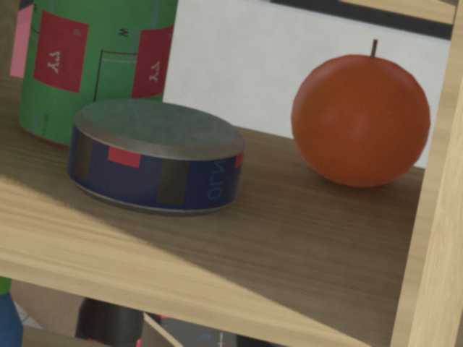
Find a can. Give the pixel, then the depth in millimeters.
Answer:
[155,157], 934 millimeters

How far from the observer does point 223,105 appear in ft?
6.912

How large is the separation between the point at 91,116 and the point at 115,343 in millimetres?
431

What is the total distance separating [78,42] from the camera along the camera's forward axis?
3.285 ft

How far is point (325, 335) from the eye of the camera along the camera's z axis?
0.833 meters

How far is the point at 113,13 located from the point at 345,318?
0.746 feet

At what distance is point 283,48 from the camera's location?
81.70 inches

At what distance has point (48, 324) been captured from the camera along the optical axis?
158.2 cm

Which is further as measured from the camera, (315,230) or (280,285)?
(315,230)

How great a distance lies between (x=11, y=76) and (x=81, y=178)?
0.203 m

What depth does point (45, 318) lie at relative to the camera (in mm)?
1587

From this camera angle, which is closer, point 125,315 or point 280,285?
point 280,285

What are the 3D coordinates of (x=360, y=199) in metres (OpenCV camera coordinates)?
(0.066, 0.013, 1.025)

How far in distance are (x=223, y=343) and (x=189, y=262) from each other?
0.634 meters

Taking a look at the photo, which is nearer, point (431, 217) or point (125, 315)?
point (431, 217)

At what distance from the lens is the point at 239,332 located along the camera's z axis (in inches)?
32.98

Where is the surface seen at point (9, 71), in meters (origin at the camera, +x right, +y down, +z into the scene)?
(-0.128, -0.059, 1.142)

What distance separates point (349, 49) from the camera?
6.753 ft
